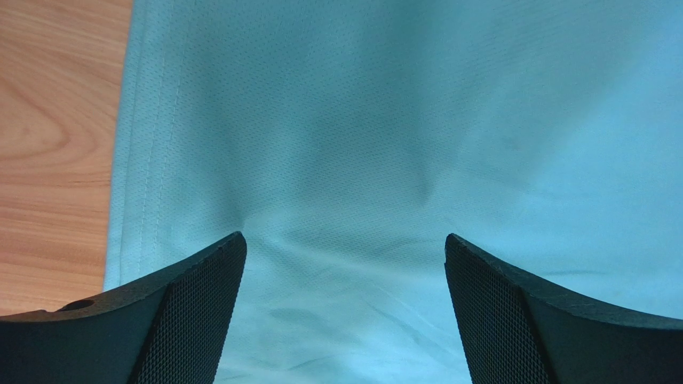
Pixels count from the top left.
The cloth at (384, 144), left or right of the fingertips, and how much? I need it in inches. Count right as positive.
Answer: +0.7
How far forward is the cloth at (384, 144), measured from the fingertips along where the gripper points? I need it in inches.
Answer: 1.1
